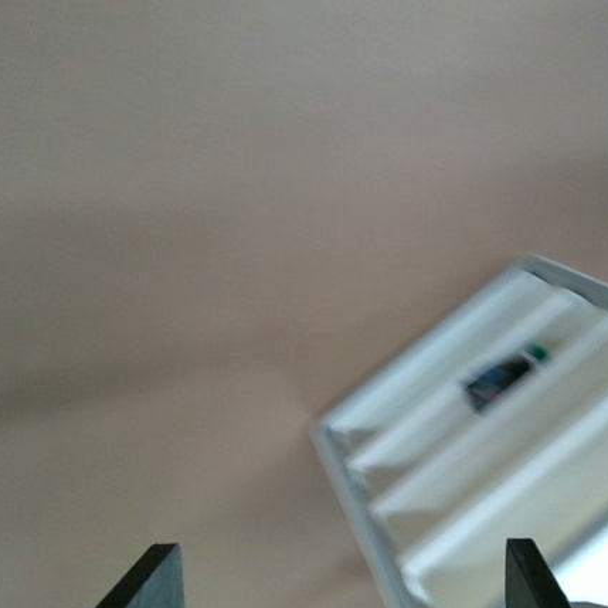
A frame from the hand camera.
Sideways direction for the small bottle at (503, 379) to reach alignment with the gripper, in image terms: left.
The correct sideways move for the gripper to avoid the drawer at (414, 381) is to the left.
